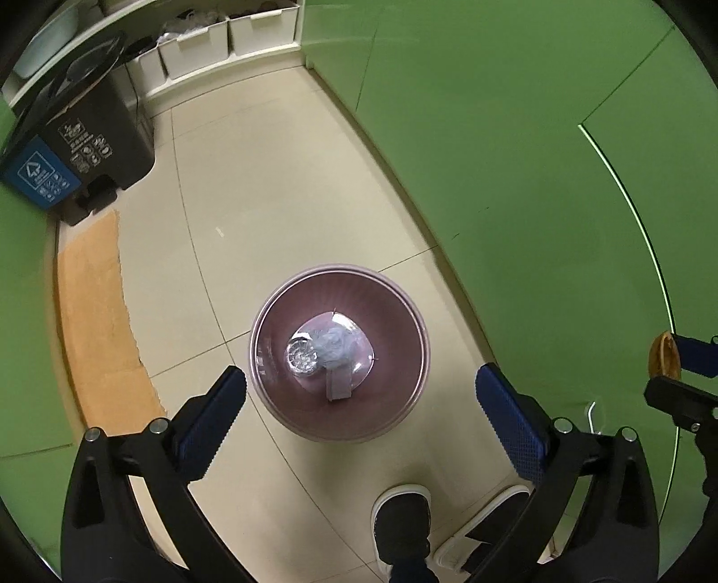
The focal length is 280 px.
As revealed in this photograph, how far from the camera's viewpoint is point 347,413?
385mm

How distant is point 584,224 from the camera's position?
0.743ft

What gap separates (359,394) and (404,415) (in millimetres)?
147

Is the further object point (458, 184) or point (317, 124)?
point (317, 124)

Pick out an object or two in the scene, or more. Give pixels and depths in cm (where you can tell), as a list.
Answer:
- paper ball [334,343]: 45.1 cm
- pink bin [269,309]: 29.9 cm
- small grey block [339,385]: 44.4 cm
- orange mat [94,323]
- shiny foil wad [301,355]: 44.3 cm
- cream tiled floor [278,179]: 56.7 cm

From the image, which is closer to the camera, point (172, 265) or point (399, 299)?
point (399, 299)

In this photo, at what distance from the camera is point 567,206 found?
0.784ft

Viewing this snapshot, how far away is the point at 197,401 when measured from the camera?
0.078 meters

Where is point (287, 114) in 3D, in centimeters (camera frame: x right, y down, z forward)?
(-18.9, -47.8, 62.1)

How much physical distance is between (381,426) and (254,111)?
78.9cm

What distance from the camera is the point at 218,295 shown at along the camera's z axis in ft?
1.599

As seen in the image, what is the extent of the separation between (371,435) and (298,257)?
0.363m

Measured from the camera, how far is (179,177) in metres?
0.532

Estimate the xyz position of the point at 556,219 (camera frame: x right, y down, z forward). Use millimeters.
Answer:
(240, -87, 263)

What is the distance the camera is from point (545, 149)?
0.757 feet

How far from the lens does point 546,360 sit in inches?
14.21

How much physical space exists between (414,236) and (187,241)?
0.490m
